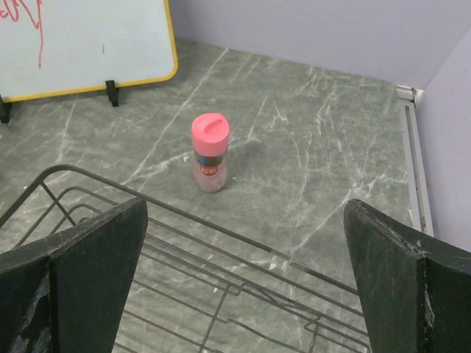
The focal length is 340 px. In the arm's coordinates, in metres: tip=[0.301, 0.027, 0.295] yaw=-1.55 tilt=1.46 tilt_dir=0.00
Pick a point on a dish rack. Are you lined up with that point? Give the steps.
Dish rack: pixel (223, 297)
Going straight down, the gripper lands at: (222, 318)
Gap right in the image ≈ -0.001 m
Gap up in the image ≈ 0.017 m
Image right, in the arm's axes = (cos(yaw), sin(yaw)) = (cos(-1.55), sin(-1.55)) = (0.021, -1.000)
Image up, in the arm's axes = (-sin(yaw), cos(yaw)) = (1.000, 0.021)
Move = gap right × image right + gap up × image up = -0.001 × (0.021, -1.000) + 0.017 × (1.000, 0.021) = (0.017, 0.001) m
Target = tip + move = (0.301, 0.027) + (0.017, 0.001) = (0.318, 0.028) m
Distance to move = √(0.017² + 0.001²) = 0.017 m
Lined up (within 0.02 m)? 0.017 < 0.02, so yes
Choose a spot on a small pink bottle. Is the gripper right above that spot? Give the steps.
Small pink bottle: pixel (209, 125)
Going straight down, the gripper lands at: (222, 318)
Gap right in the image ≈ -0.028 m
Gap up in the image ≈ 0.172 m
Image right, in the arm's axes = (cos(yaw), sin(yaw)) = (cos(-1.55), sin(-1.55)) = (0.021, -1.000)
Image up, in the arm's axes = (-sin(yaw), cos(yaw)) = (1.000, 0.021)
Move = gap right × image right + gap up × image up = -0.028 × (0.021, -1.000) + 0.172 × (1.000, 0.021) = (0.171, 0.032) m
Target = tip + move = (0.301, 0.027) + (0.171, 0.032) = (0.472, 0.059) m
Distance to move = √(0.171² + 0.032²) = 0.174 m
Lined up (within 0.02 m)? 0.174 ≥ 0.02, so no
